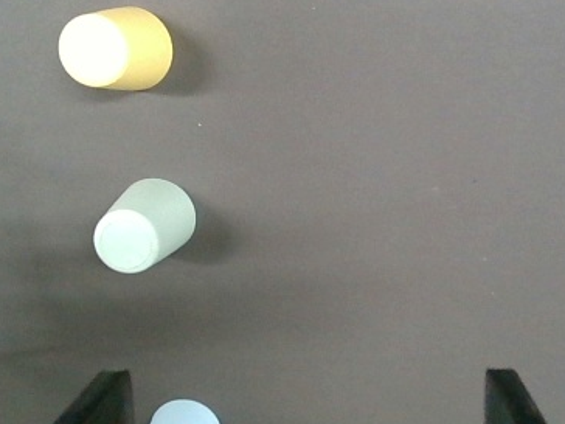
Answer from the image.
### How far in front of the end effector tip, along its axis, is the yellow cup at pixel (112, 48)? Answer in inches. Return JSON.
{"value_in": 12.7}

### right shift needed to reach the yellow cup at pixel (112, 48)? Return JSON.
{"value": false}

